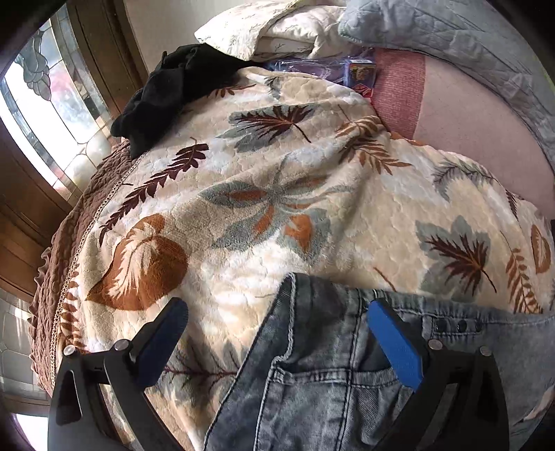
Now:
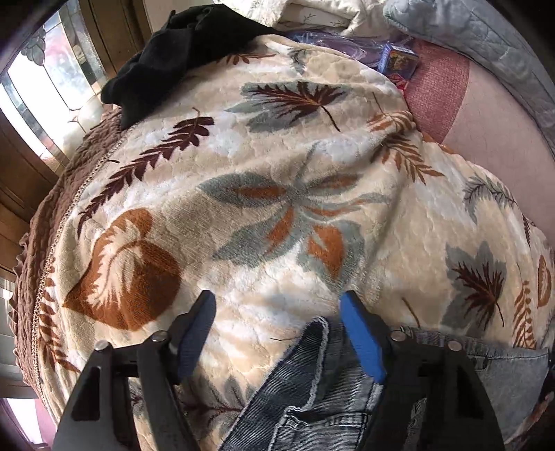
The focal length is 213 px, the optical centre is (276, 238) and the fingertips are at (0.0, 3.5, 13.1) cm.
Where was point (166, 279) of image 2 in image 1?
[176, 264]
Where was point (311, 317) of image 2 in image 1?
[284, 275]
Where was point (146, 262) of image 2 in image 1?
[160, 251]
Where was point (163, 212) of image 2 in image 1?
[172, 214]
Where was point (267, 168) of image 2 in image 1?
[250, 176]
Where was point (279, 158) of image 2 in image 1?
[258, 168]
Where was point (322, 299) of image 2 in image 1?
[295, 265]
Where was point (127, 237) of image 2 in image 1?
[145, 234]
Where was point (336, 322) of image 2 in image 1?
[303, 275]
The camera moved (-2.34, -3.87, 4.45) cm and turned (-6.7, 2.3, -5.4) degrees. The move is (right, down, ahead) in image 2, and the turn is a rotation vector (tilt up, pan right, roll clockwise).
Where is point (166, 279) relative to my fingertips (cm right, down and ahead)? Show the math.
Match in image 1: (176, 264)
Lens distortion: large, but it has little effect on this depth
Without the rotation = (176, 264) rotated by (6.7, -2.3, 5.4) degrees = (165, 229)
Shift in y = 229 - 279 = -50 px
Pixels from centre = 229 - 238 = -9 px
Depth = (focal length * move down - pixels from centre * move ahead) / shift = (213 * (-3.87) - (-9) * 4.45) / (-50) = (-824.31 - (-40.05)) / (-50) = -784.26 / (-50) = 15.7 cm
Right of the camera: about -9.1 cm
Down from the camera: about 3.4 cm
From the fingertips = (right, down, depth) - fingertips = (-9.1, 3.4, 15.7) - (0.0, 3.5, 13.1) = (-9.1, -0.1, 2.6) cm
Between the fingers? no
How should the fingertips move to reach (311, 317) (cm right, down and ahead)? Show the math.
Match in image 1: (284, 275)
Lens distortion: small
Without the rotation = (284, 275) rotated by (6.7, -2.3, 5.4) degrees = (273, 250)
Shift in y = 250 - 317 = -67 px
Pixels from centre = 250 - 238 = 12 px
Depth = (focal length * move down - pixels from centre * move ahead) / shift = (213 * (-3.87) - 12 * 4.45) / (-67) = (-824.31 - 53.4) / (-67) = -877.71 / (-67) = 13.1 cm
Right of the camera: about 2.3 cm
Down from the camera: about 5.1 cm
From the fingertips = (right, down, depth) - fingertips = (2.3, 5.1, 13.1) - (0.0, 3.5, 13.1) = (2.3, 1.6, 0.0) cm
Between the fingers? maybe
